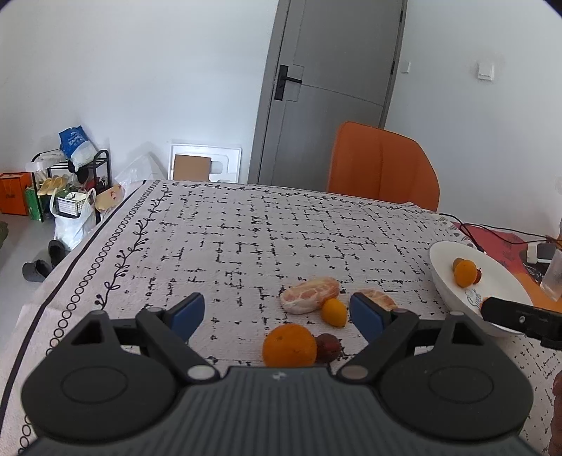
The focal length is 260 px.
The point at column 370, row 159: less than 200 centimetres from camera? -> Yes
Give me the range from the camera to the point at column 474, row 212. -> 91.6 centimetres
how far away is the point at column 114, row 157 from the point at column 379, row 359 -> 193.0 centimetres
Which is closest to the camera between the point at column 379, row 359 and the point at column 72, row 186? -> The point at column 379, row 359
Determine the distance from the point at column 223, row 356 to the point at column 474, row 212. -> 118.0 centimetres
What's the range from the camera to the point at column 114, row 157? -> 149.7 centimetres
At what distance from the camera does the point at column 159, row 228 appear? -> 32.5 centimetres
